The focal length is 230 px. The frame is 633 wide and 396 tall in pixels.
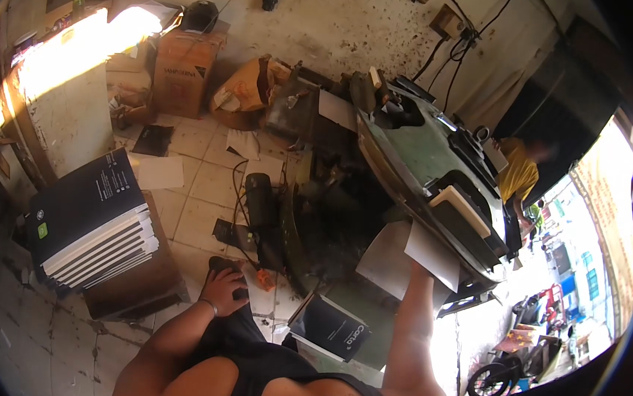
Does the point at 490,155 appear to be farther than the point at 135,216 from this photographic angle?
Yes

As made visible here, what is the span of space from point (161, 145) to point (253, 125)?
2.157 feet

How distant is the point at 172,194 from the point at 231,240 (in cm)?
41.7

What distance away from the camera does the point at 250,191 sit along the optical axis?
1.253 m

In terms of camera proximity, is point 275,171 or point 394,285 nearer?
point 394,285

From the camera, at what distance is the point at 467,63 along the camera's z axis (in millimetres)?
1184

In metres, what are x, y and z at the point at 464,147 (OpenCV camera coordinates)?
(0.622, -0.208, 0.798)

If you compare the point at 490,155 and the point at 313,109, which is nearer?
the point at 313,109

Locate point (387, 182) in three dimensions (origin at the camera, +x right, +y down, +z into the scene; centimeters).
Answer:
(19.7, -4.2, 60.9)

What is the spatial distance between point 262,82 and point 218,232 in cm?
89.0

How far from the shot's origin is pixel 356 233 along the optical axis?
45.55 inches

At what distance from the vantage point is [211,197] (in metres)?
1.178

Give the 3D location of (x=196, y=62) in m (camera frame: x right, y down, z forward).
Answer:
(-0.683, -0.797, 1.033)

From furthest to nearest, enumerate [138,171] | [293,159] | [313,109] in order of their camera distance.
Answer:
1. [293,159]
2. [138,171]
3. [313,109]

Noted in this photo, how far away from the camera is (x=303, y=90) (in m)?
0.825

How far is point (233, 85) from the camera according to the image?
1.192 meters

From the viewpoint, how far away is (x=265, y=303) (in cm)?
103.4

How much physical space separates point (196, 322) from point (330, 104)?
877 mm

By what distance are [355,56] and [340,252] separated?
50.98 inches

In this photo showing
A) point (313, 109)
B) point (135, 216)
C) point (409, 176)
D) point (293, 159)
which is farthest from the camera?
point (293, 159)

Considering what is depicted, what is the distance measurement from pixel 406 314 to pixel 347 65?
5.098 feet

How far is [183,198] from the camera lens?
108.5 centimetres

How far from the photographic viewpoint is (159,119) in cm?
115.2
